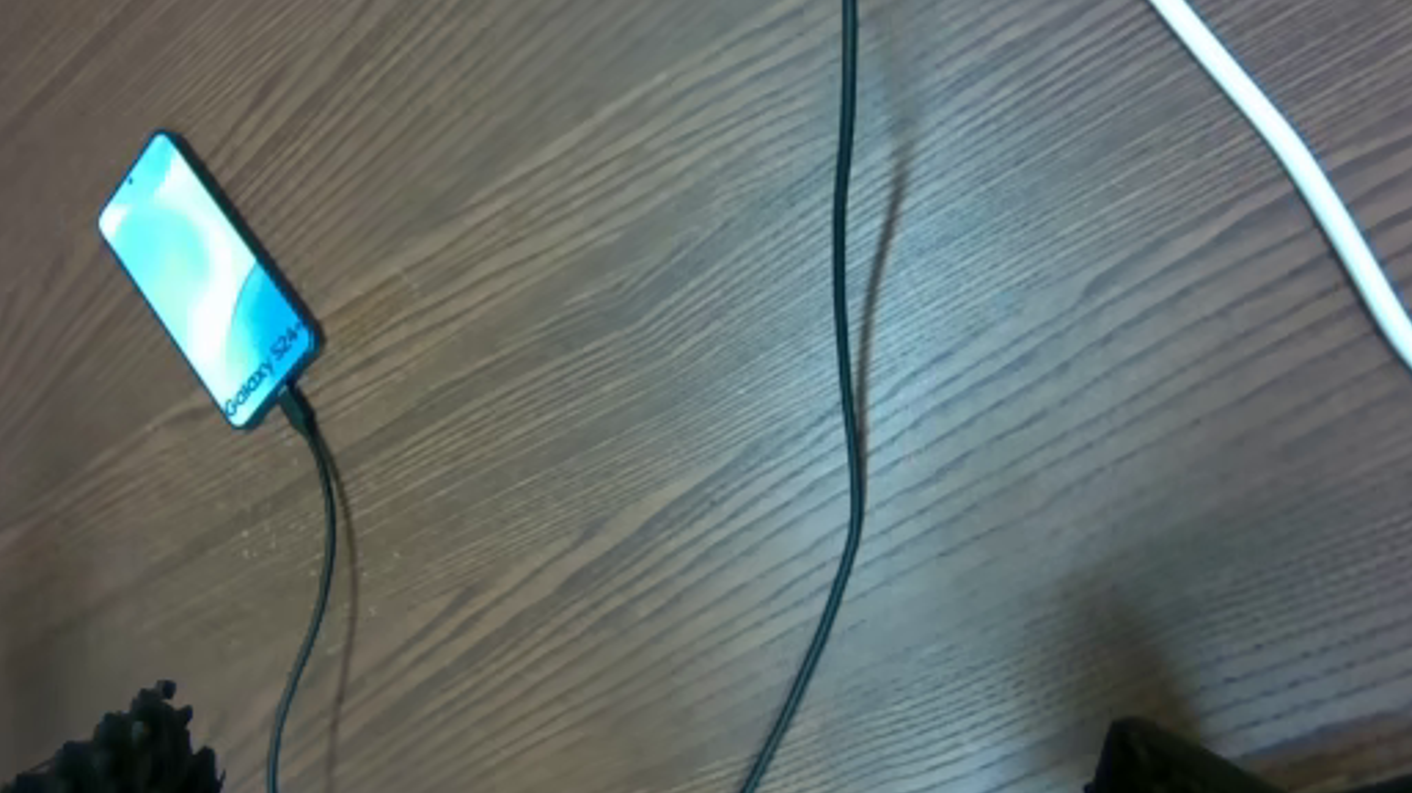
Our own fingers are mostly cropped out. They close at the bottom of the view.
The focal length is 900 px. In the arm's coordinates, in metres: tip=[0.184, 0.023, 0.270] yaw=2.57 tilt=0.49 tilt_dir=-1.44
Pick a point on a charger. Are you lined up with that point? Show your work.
Charger: at (840, 218)
Spot straight below the gripper: (893, 477)
Error right in the image ≈ -0.022 m
Error up in the image ≈ 0.105 m
Image right, in the arm's axes = (cos(yaw), sin(yaw)) = (cos(2.57), sin(2.57)) = (-0.841, 0.541)
Image up, in the arm's axes = (-sin(yaw), cos(yaw)) = (-0.541, -0.841)
Move = error right × image right + error up × image up = -0.022 × (-0.841, 0.541) + 0.105 × (-0.541, -0.841) = (-0.038, -0.100) m
Target = tip + move = (0.184, 0.023) + (-0.038, -0.100) = (0.146, -0.077) m
Length of the move = √((-0.038)² + (-0.100)²) = 0.107 m
Lined up (within 0.02 m)? 0.107 ≥ 0.02, so no
